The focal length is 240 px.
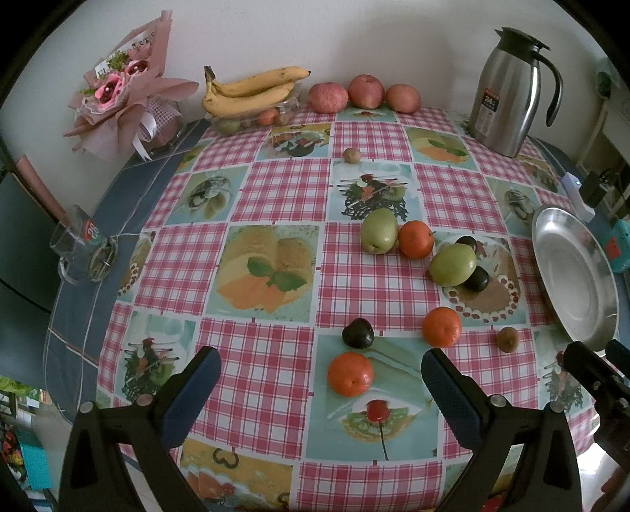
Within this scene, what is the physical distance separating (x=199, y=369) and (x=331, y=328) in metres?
0.153

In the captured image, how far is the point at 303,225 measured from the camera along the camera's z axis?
11.10 inches

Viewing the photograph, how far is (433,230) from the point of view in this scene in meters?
0.263

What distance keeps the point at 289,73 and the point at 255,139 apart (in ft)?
0.531

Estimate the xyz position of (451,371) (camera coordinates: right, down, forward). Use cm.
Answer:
(5.3, 3.8, 8.1)

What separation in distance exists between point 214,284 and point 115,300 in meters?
0.182

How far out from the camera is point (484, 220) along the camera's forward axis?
26.4cm

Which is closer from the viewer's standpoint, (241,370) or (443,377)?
(443,377)

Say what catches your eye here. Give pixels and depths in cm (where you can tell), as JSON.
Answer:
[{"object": "brown kiwi", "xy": [507, 339], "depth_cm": 17.8}, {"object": "small brown fruit", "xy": [351, 154], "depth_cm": 31.0}, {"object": "glass mug", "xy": [83, 248]}, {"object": "pink bouquet", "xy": [122, 91]}, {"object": "glass dish", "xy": [251, 121]}, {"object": "empty steel plate", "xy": [575, 276]}]

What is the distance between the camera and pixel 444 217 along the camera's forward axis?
27.0 cm

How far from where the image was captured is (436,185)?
0.295 metres

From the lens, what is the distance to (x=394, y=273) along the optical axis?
243 millimetres

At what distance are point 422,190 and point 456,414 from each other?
0.294 meters

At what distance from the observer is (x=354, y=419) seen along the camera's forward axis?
18.0 cm

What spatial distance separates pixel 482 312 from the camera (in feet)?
0.700

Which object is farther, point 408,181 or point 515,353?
point 408,181

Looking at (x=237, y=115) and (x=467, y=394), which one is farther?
(x=237, y=115)

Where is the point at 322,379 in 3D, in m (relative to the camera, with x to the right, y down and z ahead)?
(0.003, 0.091, 0.201)
